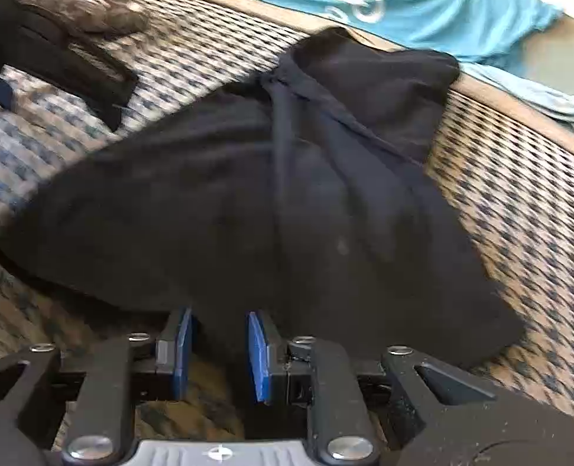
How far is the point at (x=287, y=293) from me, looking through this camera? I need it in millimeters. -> About 222 millimeters from the camera.
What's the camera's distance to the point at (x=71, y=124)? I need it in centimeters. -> Somewhere near 29.7 centimeters.
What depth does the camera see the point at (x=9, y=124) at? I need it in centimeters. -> Its depth is about 27.9 centimeters.
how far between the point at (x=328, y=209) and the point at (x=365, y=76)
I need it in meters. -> 0.199 meters or so.
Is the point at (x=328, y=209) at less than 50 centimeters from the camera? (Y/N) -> Y
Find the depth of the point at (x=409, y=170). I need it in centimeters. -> It's roughly 31.6 centimeters from the lens.
